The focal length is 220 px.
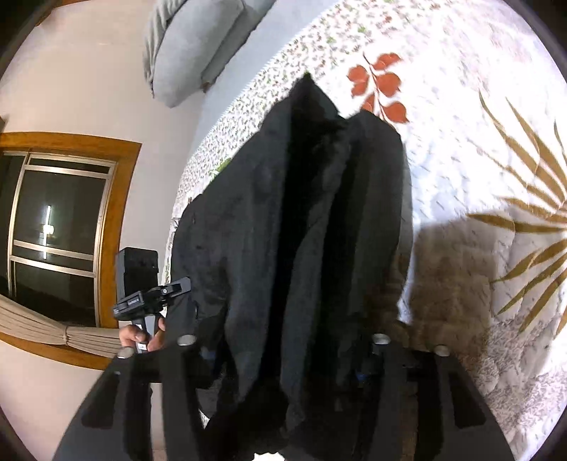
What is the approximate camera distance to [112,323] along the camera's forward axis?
3.704 ft

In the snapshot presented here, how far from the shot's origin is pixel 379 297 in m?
0.12

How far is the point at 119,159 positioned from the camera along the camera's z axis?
3.756ft

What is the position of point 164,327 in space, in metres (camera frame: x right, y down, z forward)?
(-0.181, 0.130, 0.280)

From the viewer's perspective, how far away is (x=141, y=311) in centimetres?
25.6

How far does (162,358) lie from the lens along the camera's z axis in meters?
0.06

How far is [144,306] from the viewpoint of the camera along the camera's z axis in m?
0.24

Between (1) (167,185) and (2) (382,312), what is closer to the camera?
(2) (382,312)

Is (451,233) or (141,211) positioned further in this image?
(141,211)

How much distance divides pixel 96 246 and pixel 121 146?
73.2 centimetres

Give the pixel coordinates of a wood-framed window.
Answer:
[53, 231]

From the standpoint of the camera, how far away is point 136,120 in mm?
1176

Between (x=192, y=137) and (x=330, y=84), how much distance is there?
1616 mm

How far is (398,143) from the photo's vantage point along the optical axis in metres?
0.11

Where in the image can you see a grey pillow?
[191, 46]

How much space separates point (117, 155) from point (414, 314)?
69.07 inches

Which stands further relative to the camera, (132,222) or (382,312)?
(132,222)

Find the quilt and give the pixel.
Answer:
[478, 124]

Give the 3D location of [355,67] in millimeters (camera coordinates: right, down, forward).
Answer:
(64, -155, 139)

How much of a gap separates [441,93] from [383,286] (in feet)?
0.40
